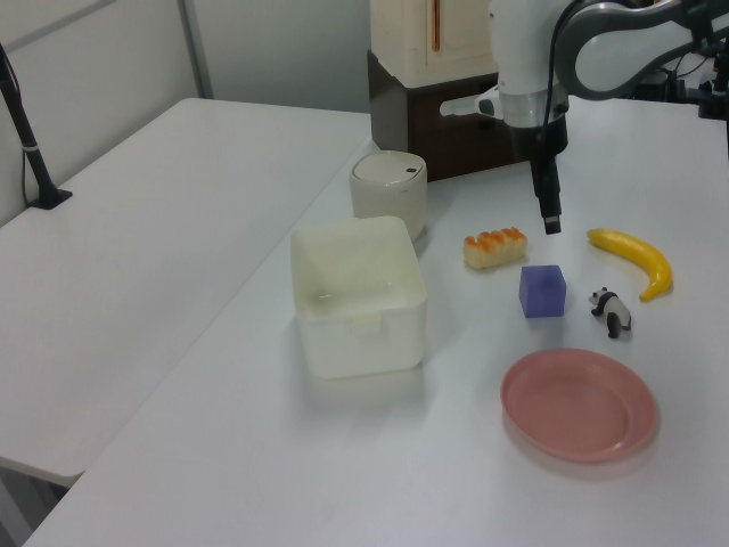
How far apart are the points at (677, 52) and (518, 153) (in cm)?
25.1
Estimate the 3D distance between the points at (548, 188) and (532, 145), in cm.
6.2
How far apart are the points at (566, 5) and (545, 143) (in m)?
0.176
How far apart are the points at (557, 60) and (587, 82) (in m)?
0.044
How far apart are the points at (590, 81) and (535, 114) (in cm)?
12.9
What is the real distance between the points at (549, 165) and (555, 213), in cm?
6.6
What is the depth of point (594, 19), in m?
0.755
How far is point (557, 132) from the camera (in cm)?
93.0
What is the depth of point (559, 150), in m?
0.944
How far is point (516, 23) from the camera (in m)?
0.837
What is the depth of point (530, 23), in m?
0.835
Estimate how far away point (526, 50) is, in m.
0.853
